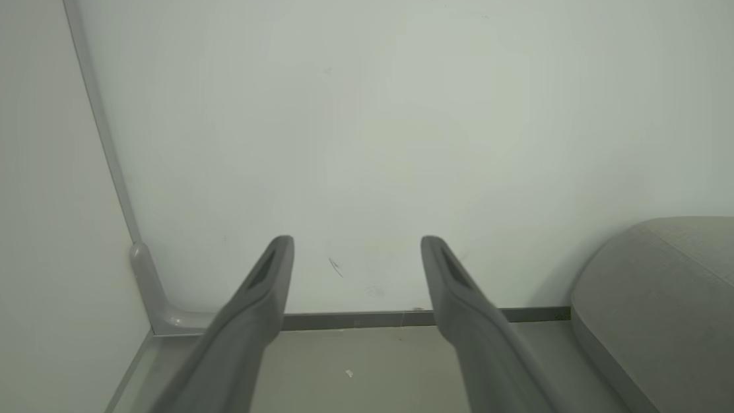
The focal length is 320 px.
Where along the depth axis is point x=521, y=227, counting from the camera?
62.9 cm
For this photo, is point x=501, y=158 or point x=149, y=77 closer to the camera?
point x=149, y=77
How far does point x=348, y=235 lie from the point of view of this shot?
59.8 cm
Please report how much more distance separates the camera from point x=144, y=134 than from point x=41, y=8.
14.3 cm
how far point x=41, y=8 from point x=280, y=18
26.3 cm
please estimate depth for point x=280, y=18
41.5 cm
